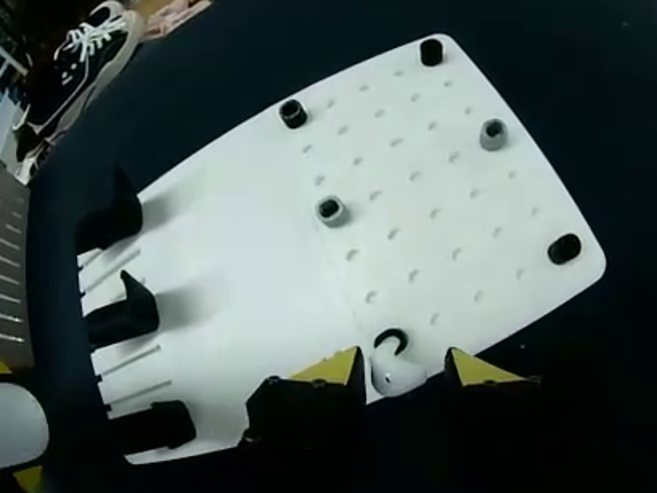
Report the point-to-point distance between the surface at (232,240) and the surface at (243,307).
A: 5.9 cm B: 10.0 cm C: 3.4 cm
C
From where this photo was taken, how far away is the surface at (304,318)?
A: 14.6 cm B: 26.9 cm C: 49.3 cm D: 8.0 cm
A
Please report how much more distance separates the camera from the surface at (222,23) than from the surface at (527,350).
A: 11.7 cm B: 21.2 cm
A
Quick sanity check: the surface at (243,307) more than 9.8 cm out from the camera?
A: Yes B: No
A
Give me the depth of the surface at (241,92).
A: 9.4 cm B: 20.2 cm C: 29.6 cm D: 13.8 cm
B
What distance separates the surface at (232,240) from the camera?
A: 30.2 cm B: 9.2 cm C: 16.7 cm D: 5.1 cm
C
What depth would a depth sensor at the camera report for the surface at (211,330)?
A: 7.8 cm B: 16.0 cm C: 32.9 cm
B
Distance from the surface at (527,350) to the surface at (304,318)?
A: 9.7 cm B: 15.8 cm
A
